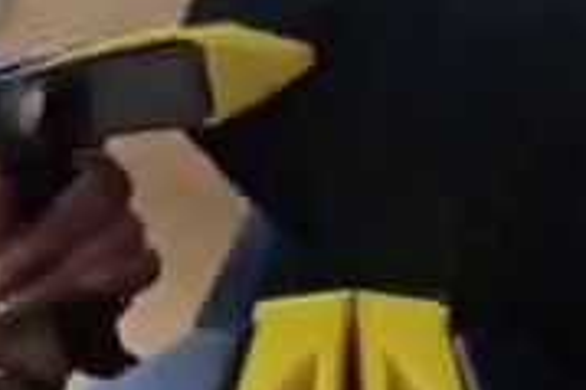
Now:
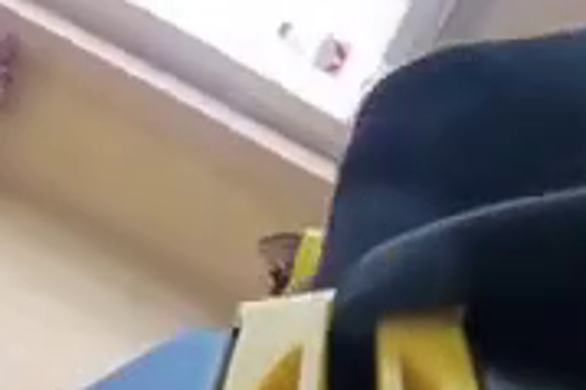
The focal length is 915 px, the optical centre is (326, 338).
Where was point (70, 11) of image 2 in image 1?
out of view
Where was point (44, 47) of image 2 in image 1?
out of view
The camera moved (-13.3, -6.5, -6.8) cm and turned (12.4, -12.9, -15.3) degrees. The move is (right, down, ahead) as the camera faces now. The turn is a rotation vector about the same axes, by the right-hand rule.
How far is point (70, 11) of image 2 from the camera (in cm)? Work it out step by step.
Same point in image 1: out of view, so can't triangulate
Depth by eye ≈ 152.4 cm
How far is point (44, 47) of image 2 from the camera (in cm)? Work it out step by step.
Same point in image 1: out of view, so can't triangulate
Depth by eye ≈ 142.1 cm
